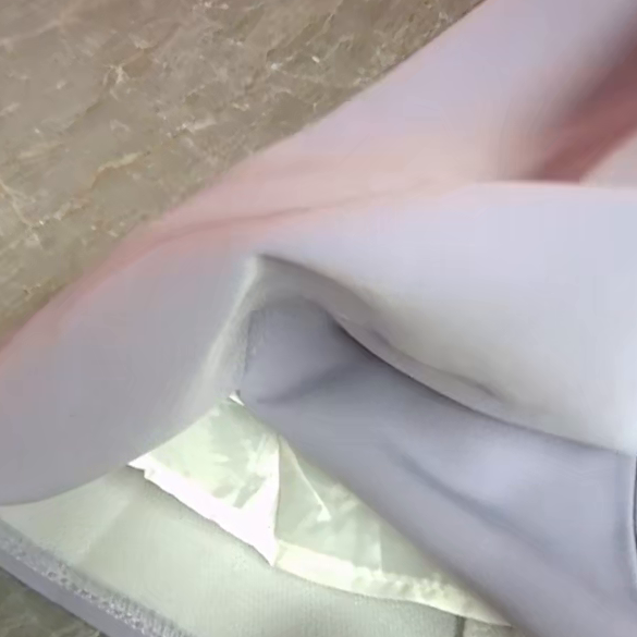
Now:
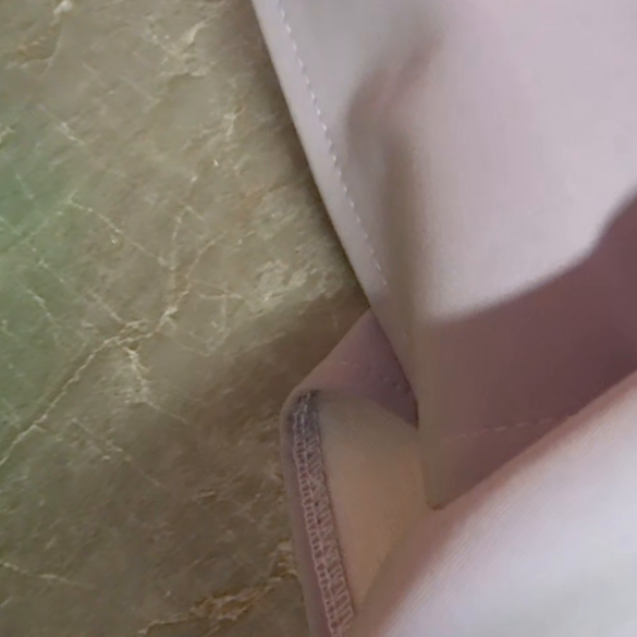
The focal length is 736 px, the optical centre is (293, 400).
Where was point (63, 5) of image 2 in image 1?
out of view
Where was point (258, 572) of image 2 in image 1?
out of view
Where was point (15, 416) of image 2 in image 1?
out of view
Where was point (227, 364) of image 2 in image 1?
out of view
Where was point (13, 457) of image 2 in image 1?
out of view
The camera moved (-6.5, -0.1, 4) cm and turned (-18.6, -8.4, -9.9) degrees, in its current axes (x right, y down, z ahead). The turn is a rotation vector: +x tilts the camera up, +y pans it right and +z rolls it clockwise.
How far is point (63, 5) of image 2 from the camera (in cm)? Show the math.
Same point in image 1: out of view, so can't triangulate
Depth ≈ 20.1 cm
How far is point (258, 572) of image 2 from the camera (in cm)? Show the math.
Same point in image 1: out of view, so can't triangulate
Depth ≈ 16.2 cm
